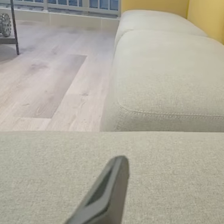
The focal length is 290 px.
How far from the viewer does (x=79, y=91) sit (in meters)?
1.611

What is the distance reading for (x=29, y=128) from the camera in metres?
1.246

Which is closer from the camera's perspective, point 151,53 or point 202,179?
point 202,179

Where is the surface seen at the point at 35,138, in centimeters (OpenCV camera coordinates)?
(-11.1, 4.0, 47.3)

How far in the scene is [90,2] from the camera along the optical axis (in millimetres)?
3368

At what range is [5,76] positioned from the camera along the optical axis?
1.769 meters

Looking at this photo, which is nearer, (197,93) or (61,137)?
(61,137)

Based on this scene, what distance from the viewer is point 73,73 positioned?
186.1 cm

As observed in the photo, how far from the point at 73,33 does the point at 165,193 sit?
2751mm

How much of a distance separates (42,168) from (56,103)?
1.093m

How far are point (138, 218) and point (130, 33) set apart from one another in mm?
1252

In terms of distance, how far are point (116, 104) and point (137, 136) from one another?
0.246 m

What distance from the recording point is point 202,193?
320 millimetres

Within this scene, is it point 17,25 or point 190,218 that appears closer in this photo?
point 190,218

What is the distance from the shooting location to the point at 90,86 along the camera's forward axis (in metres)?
1.664

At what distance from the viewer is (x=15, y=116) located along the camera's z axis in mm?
1335

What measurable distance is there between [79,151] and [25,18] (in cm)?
323.1

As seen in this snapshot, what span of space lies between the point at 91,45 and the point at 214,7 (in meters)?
1.174

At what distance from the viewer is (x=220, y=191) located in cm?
32.2

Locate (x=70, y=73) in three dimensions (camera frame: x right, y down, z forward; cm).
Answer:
(-23.8, -23.2, 185.9)

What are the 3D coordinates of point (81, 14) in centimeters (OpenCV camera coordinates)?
(-32.4, -108.3, 341.0)

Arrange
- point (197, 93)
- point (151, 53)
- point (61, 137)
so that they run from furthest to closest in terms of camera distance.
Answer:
1. point (151, 53)
2. point (197, 93)
3. point (61, 137)

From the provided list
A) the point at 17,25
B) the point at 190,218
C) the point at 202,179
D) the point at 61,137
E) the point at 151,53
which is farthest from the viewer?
the point at 17,25
